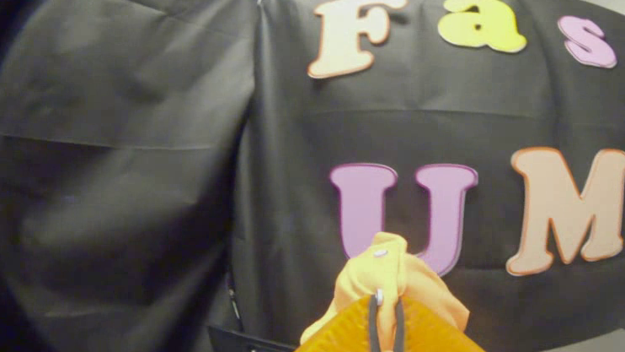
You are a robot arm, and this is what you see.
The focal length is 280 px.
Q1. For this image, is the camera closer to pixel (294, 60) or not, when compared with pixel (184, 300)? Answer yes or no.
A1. No.

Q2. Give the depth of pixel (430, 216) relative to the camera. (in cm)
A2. 50.5 centimetres.

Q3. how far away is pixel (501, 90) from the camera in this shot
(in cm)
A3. 45.1 centimetres.

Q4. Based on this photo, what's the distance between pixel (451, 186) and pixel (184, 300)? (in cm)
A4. 64.3 centimetres.

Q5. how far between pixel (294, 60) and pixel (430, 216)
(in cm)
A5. 55.6 centimetres.

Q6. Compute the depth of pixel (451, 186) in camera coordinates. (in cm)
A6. 47.9 centimetres.

